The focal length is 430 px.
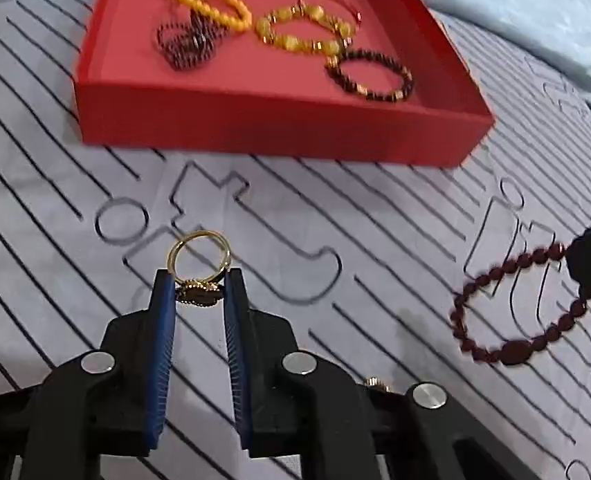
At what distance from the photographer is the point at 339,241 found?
22.5cm

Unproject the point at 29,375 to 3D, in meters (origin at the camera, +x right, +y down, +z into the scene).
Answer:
(-0.105, 0.062, 0.146)

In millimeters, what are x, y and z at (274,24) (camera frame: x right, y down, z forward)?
(-11, -164, 299)

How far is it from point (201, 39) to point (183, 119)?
93mm

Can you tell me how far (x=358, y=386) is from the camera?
3.17 inches

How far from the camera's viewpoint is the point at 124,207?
0.195 meters

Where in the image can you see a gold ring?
(197,258)

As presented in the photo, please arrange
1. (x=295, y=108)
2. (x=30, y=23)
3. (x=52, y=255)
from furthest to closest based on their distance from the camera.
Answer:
(x=30, y=23), (x=295, y=108), (x=52, y=255)

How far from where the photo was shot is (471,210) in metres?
0.268

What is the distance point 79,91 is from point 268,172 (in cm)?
10.9

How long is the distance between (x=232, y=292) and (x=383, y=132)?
0.154 m

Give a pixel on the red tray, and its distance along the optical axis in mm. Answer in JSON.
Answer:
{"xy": [266, 130], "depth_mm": 213}

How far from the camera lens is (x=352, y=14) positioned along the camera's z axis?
1.113 ft

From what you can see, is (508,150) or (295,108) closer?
(295,108)

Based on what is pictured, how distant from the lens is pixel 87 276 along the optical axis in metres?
0.174

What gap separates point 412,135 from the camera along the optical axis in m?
0.235

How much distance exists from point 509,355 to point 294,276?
0.472ft

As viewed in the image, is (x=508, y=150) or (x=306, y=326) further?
(x=508, y=150)

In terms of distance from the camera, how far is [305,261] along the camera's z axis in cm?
21.3
